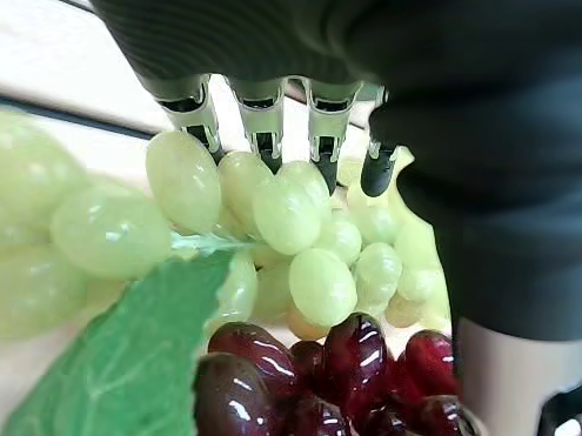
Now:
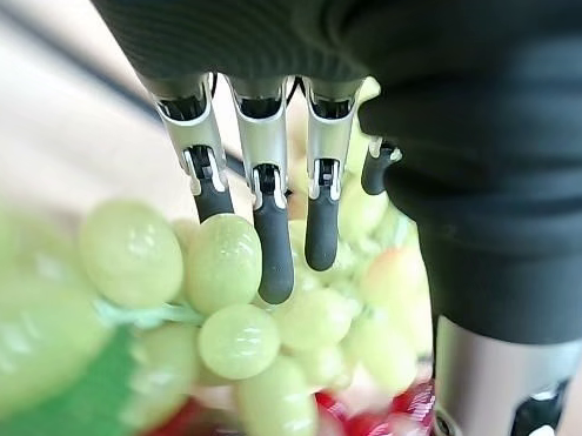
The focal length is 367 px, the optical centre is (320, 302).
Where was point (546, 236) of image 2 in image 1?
on the gripper
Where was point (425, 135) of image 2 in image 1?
on the gripper
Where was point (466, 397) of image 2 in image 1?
on the gripper
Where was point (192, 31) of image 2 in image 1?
on the gripper
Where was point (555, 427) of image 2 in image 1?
on the gripper
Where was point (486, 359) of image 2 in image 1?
on the gripper
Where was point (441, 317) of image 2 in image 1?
on the gripper
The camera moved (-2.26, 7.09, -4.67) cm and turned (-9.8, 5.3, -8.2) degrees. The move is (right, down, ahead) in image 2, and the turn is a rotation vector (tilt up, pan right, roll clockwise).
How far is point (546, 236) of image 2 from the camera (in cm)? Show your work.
In image 1: it moves with the camera, so can't triangulate
Depth: about 5.2 cm
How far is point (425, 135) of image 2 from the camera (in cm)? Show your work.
In image 1: it moves with the camera, so can't triangulate
Depth: about 5.3 cm
